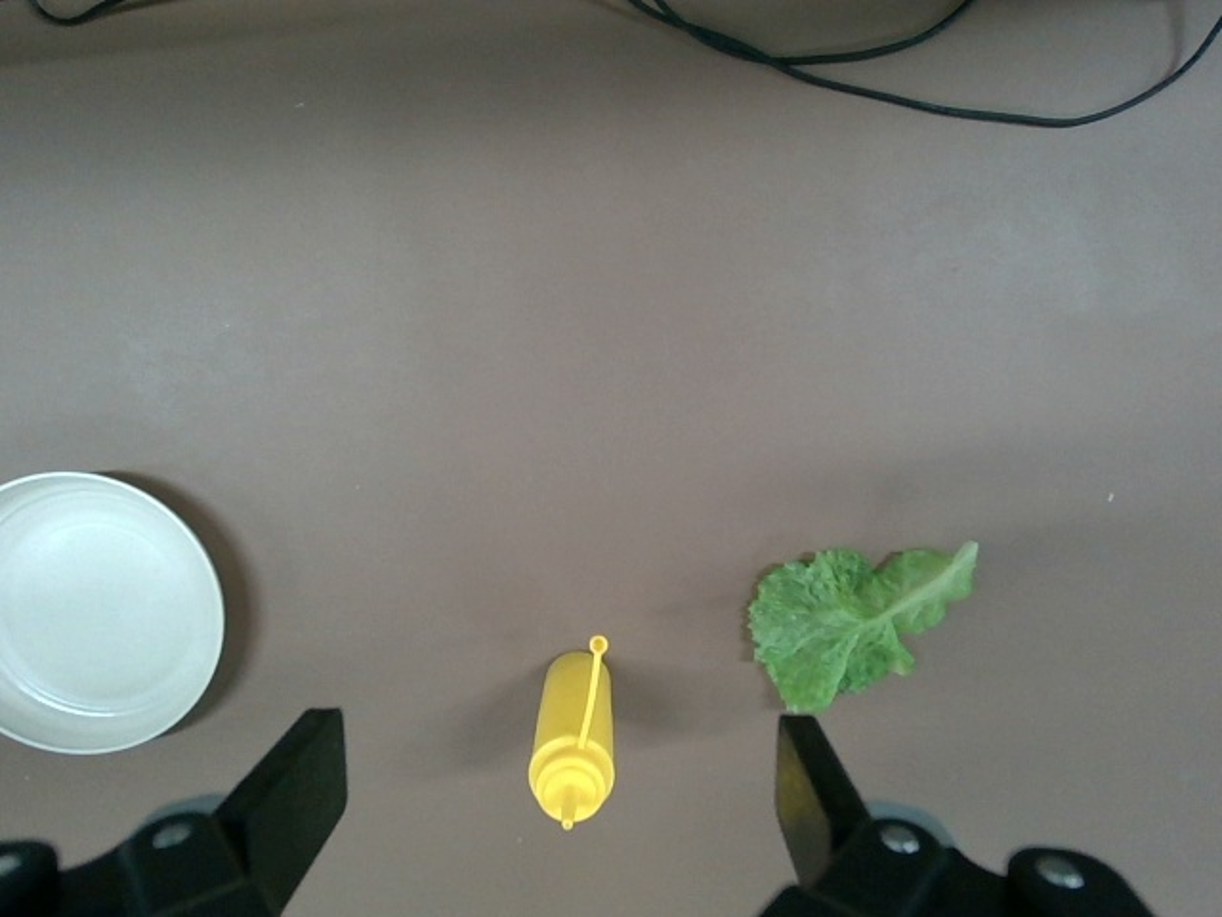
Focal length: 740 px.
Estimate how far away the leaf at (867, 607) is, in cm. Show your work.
Real span ≈ 17.1 cm
Edges: (755, 660), (976, 557)
Span in pixels = sqrt((976 - 755)^2 + (660 - 557)^2) = 244 px
Distance from the camera = focal length * real span / span in pixels = 740 * 17.1 / 244 = 51.9 cm
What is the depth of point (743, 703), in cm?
55.5
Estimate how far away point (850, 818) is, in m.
0.11
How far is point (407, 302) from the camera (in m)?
0.52
